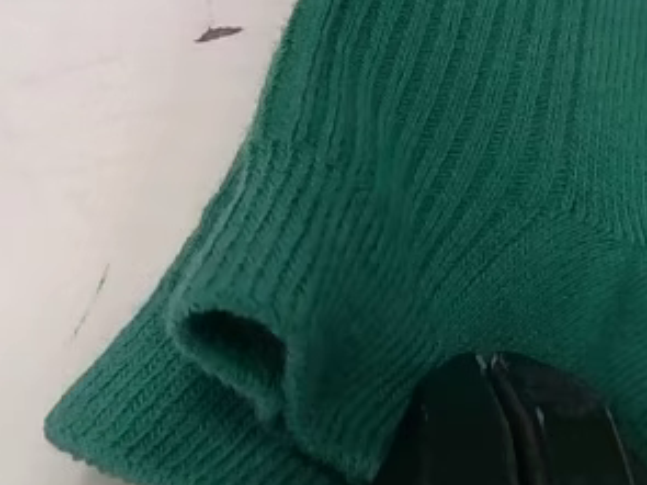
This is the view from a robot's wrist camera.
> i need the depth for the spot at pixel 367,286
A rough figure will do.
Approx. 4 in.
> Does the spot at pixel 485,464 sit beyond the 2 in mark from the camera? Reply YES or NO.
YES.
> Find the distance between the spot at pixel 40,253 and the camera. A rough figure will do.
Approx. 5 in.
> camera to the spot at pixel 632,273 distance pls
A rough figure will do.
Approx. 4 in.
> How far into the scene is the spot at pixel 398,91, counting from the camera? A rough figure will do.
Approx. 4 in.
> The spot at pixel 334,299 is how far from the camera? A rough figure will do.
Approx. 3 in.
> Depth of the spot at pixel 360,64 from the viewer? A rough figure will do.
Approx. 4 in.
